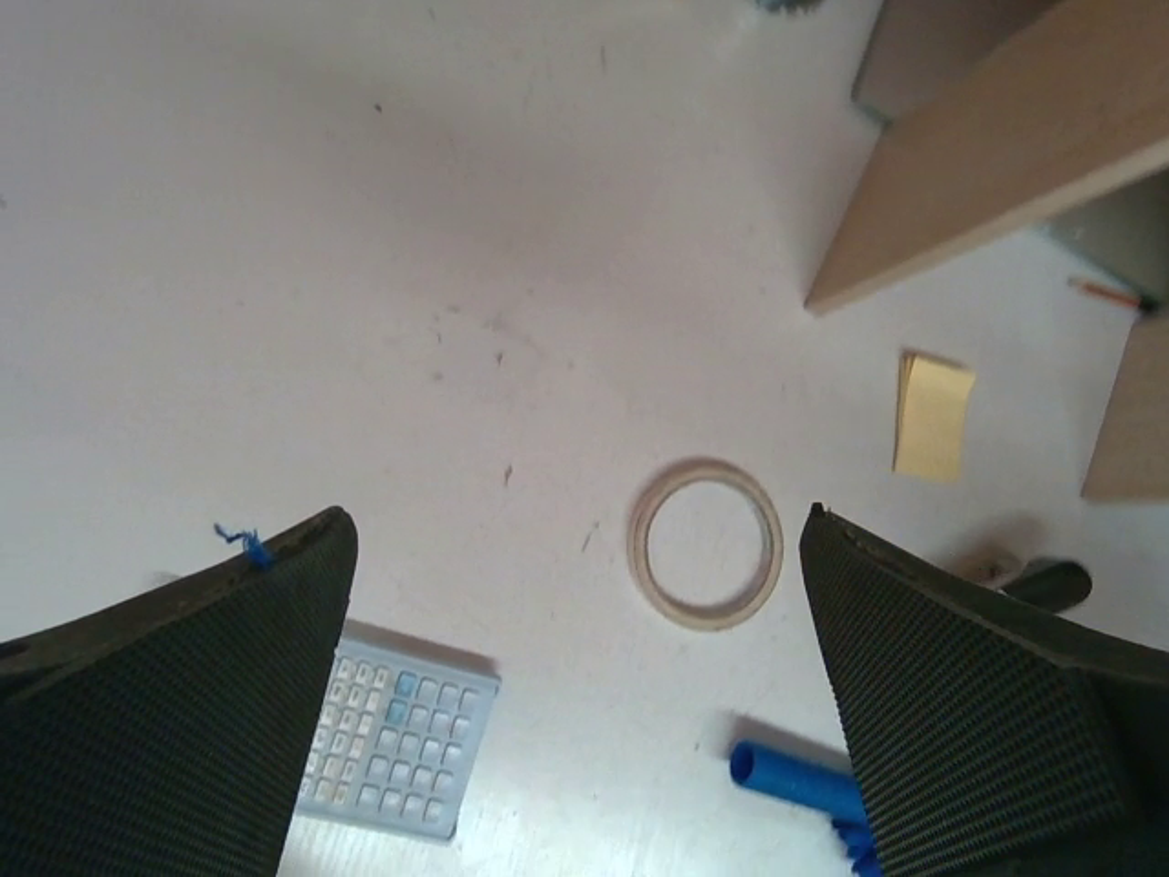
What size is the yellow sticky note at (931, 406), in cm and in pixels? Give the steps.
True size: about 7.6 cm
Edge pixels: (921, 476), (939, 361)
Size in the image = sqrt((939 - 921)^2 + (476 - 361)^2) = 116 px
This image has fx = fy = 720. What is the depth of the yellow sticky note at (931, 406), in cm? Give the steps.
Depth = focal length * true size / size in the image = 720 * 7.6 / 116 = 47.2 cm
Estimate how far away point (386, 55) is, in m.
0.388
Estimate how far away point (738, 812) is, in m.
0.399
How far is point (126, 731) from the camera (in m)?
0.074
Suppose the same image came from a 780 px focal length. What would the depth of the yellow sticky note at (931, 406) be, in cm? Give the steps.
Depth = focal length * true size / size in the image = 780 * 7.6 / 116 = 51.1 cm
